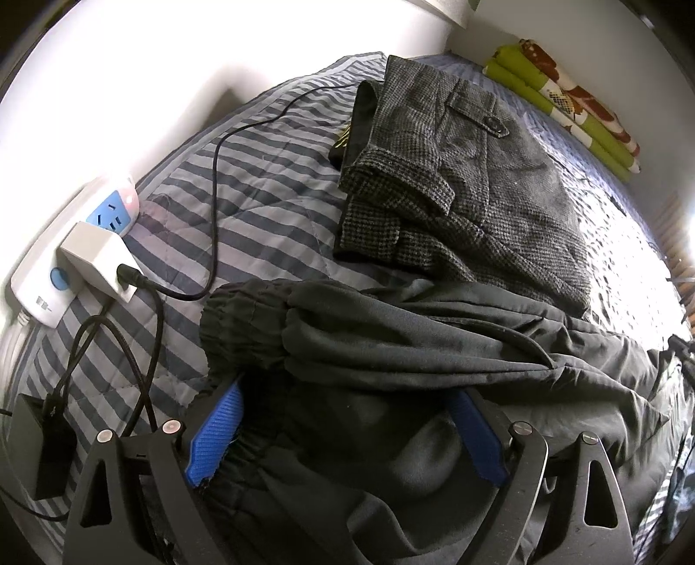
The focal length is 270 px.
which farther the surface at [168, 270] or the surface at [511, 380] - the surface at [168, 270]
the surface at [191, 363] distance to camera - 12.8 centimeters
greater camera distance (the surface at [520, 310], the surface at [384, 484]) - the surface at [520, 310]
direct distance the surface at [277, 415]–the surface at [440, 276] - 11.4 centimeters
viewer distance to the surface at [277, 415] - 11.3 centimeters
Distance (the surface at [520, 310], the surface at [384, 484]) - 11.2 centimeters
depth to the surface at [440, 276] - 14.9 centimeters
